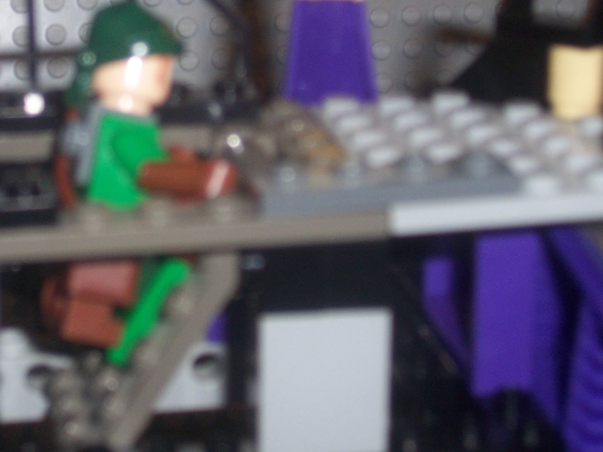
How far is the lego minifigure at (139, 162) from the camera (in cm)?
24.4
